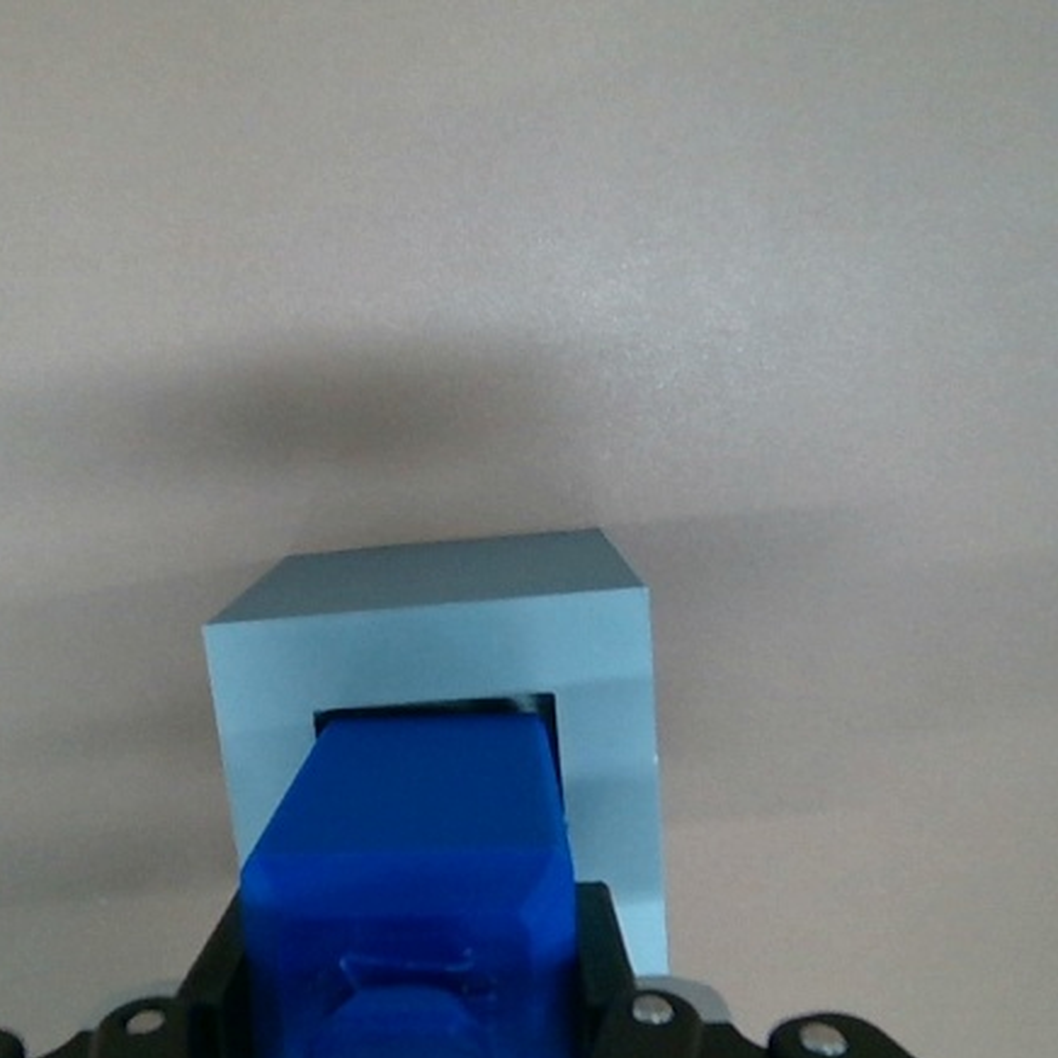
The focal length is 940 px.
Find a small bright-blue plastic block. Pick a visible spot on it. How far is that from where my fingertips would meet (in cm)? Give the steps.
Where the fingertips would meet: at (430, 905), depth: about 15.5 cm
Small bright-blue plastic block: at (411, 874), depth: about 13.1 cm
Forward = object depth - fingertip depth = 13.1 - 15.5 = -2.4 cm
Right of the fingertips: about -0.1 cm
Down from the fingertips: about -1.3 cm
Distance = sqrt(forward^2 + right^2 + down^2) = sqrt((-2.4)^2 + (-0.1)^2 + (-1.3)^2) = 2.7 cm
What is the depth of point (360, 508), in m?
0.263
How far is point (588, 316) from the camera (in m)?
0.252
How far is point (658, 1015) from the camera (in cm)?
10.4
